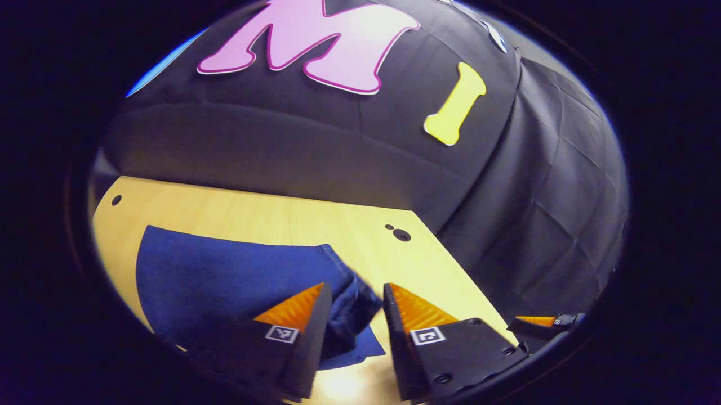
(1) Compute the depth of the spot at pixel 420,162 in camera coordinates. Give it in metres. Format: JSON
Solution: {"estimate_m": 0.436}
(2) Between the spot at pixel 471,217 and the spot at pixel 395,85, what's closest to the camera? Format: JSON
Solution: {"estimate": "spot at pixel 395,85"}
(3) Distance between the spot at pixel 420,162 and the spot at pixel 471,217 please
Give it in metres. Format: JSON
Solution: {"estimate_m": 0.371}
(4) If I'm looking through this camera, how far away is the spot at pixel 435,225 in metres? Format: JSON
Solution: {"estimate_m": 0.679}
(5) Depth of the spot at pixel 447,225 from the viewer in metres? Format: JSON
Solution: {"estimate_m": 0.700}
(6) Of the two, the spot at pixel 387,81 and the spot at pixel 412,266, which is closest to the camera? Format: JSON
Solution: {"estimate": "spot at pixel 387,81"}
(7) In three-dimensional space, how far apart are the spot at pixel 412,266 and the spot at pixel 395,85 in metres? Format: JSON
Solution: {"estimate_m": 0.424}
(8) Distance from the spot at pixel 435,225 to the spot at pixel 447,225 in metres? Format: JSON
Solution: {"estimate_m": 0.073}
